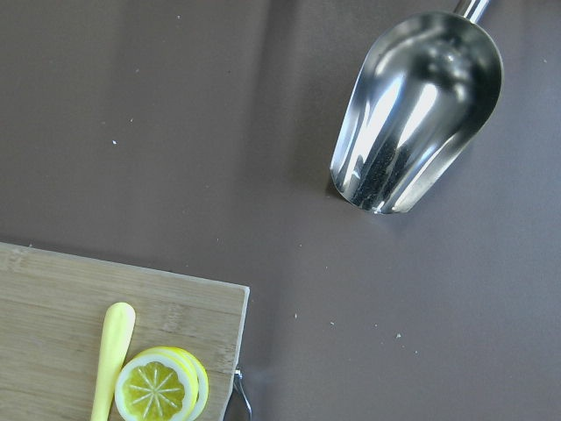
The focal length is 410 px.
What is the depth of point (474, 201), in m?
0.315
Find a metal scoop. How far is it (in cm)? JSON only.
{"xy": [427, 87], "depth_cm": 30.0}
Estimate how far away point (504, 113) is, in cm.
31.7
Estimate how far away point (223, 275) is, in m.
0.325
